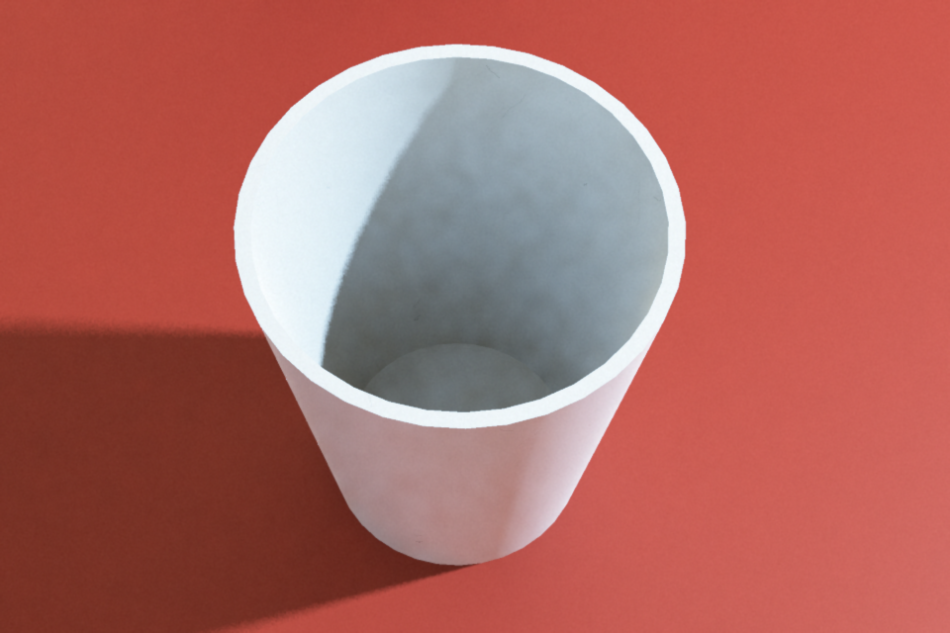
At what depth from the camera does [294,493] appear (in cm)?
38.8

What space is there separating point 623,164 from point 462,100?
0.036 m

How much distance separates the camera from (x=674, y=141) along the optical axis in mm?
438

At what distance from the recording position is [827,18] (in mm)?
458

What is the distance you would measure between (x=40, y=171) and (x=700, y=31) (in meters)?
0.178

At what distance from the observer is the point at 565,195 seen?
0.348 meters

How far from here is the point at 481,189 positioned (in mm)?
358

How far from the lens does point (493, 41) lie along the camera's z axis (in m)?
0.453

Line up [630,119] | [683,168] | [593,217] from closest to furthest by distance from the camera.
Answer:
[630,119] → [593,217] → [683,168]

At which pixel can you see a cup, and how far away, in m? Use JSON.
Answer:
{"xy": [459, 285], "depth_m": 0.385}

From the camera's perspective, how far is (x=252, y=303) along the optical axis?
299 millimetres

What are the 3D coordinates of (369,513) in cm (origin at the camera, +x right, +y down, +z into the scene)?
(-2.3, 4.3, 36.3)

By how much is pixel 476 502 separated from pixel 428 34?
0.542 ft

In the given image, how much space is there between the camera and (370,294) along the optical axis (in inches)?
14.79

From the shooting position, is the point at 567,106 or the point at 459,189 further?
the point at 459,189

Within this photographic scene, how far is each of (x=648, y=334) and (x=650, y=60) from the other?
0.556 ft

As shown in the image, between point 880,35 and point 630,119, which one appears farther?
point 880,35

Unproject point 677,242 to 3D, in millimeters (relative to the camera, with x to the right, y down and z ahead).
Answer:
(37, -13, 307)
